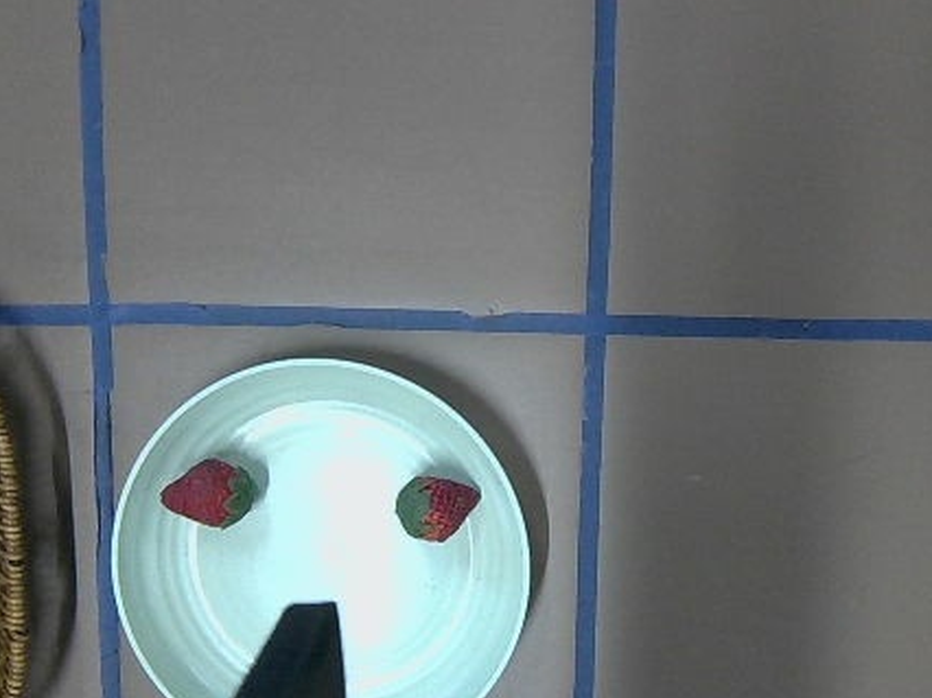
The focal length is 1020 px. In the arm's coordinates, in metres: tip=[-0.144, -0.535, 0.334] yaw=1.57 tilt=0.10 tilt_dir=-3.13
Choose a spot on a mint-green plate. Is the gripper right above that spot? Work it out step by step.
Mint-green plate: pixel (333, 434)
Going straight down, the gripper lands at: (614, 390)
Gap right in the image ≈ -0.135 m
Gap up in the image ≈ -0.020 m
Image right, in the arm's axes = (cos(yaw), sin(yaw)) = (cos(1.57), sin(1.57)) = (0.001, 1.000)
Image up, in the arm's axes = (-sin(yaw), cos(yaw)) = (-1.000, 0.001)
Move = gap right × image right + gap up × image up = -0.135 × (0.001, 1.000) + (-0.020) × (-1.000, 0.001) = (0.020, -0.135) m
Target = tip + move = (-0.144, -0.535) + (0.020, -0.135) = (-0.124, -0.670) m
Length of the move = √(0.020² + (-0.135)²) = 0.136 m
Lined up (within 0.02 m)? 0.136 ≥ 0.02, so no
